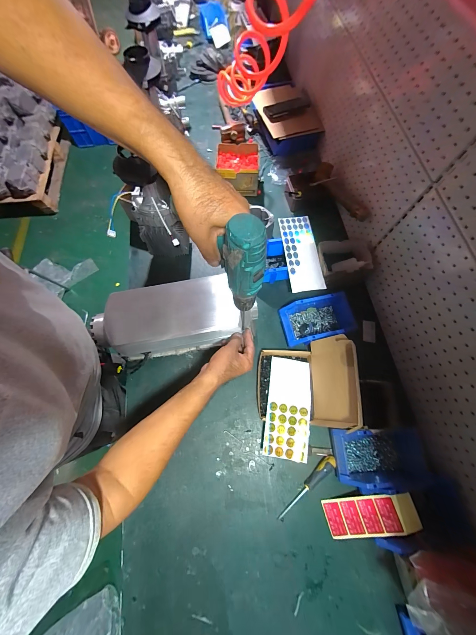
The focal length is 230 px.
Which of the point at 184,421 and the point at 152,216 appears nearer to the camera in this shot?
the point at 184,421

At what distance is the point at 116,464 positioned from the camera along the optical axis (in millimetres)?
339

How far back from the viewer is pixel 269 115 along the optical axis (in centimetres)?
89.4

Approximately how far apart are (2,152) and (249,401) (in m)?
2.297

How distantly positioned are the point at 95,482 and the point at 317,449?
0.496 m

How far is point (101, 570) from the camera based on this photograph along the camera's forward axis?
1.027 meters

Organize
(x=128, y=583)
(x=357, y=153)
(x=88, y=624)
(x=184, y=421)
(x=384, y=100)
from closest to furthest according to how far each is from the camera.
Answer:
(x=184, y=421), (x=128, y=583), (x=384, y=100), (x=357, y=153), (x=88, y=624)

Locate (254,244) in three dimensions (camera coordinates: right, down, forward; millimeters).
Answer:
(17, -79, 256)

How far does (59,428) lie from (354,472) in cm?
63.1

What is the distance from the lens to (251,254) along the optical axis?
26.7 cm

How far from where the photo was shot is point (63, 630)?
934mm

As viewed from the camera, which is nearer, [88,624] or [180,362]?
[180,362]

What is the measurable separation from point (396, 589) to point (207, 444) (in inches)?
19.50

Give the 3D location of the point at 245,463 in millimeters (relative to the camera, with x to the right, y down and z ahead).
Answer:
(18, 366, 585)

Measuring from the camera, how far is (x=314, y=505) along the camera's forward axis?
0.558 meters

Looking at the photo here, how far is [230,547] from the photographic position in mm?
526

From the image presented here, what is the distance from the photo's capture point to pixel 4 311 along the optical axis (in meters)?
0.225

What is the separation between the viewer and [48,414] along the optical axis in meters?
0.229

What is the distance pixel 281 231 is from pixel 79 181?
196.2 centimetres

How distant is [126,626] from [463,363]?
871 mm

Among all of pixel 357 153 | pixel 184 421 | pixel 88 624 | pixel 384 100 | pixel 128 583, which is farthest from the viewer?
pixel 88 624

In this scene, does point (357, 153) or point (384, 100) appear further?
point (357, 153)

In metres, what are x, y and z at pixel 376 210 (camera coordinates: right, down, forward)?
(0.384, -0.296, 0.660)
